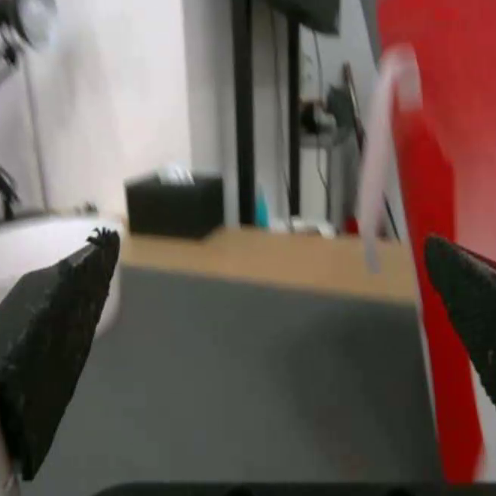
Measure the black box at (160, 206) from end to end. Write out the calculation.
Physical size ≈ 22.7 cm
Endpoints: (127, 206), (223, 206)
Size in the image = 223 − 127 = 96 px
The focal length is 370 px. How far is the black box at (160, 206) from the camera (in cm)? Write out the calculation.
Distance = focal length × physical size / size in the image = 370 × 22.7 / 96 = 87.5 cm
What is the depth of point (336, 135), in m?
2.189
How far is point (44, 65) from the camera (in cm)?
105.2
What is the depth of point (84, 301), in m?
0.102
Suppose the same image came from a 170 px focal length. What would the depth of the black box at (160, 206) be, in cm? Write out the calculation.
Distance = focal length × physical size / size in the image = 170 × 22.7 / 96 = 40.2 cm
